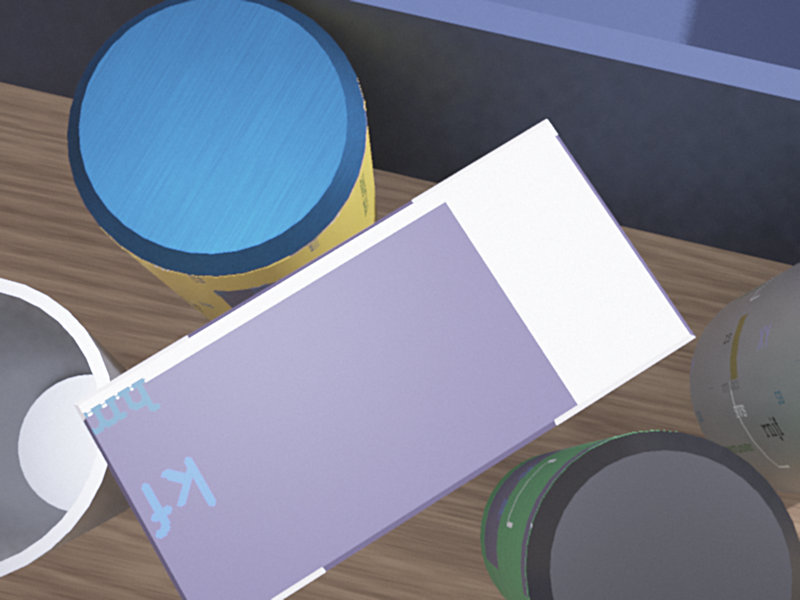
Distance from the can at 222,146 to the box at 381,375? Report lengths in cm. 8.7
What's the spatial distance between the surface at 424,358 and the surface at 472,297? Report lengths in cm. 1.2
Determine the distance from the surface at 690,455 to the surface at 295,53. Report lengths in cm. 11.8
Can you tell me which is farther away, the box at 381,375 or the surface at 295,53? surface at 295,53
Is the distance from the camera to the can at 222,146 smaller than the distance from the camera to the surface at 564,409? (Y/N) N
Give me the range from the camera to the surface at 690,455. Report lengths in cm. 19.0
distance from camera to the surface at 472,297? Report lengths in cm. 15.0
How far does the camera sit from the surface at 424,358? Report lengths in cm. 14.9
